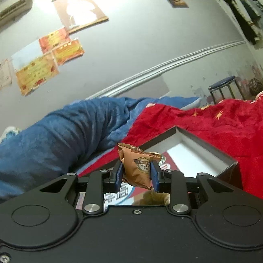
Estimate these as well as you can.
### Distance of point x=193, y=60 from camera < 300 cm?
yep

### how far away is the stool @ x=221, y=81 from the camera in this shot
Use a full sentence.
From the look of it, the stool @ x=221, y=81 is 116.6 cm from the camera.

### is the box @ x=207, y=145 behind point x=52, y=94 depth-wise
nope

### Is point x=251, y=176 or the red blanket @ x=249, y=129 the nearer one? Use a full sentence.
Of point x=251, y=176 and the red blanket @ x=249, y=129, the lower depth value goes to point x=251, y=176.

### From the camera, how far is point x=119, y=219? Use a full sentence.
The distance between the camera and point x=119, y=219 comes out to 5.1 cm.

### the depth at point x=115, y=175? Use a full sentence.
From the lens, point x=115, y=175 is about 10.2 cm away.

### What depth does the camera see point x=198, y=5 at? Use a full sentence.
Measured from the camera, point x=198, y=5 is 151.7 cm away.

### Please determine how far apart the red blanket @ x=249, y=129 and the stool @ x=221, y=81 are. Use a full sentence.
The actual distance between the red blanket @ x=249, y=129 and the stool @ x=221, y=81 is close to 123.6 cm.

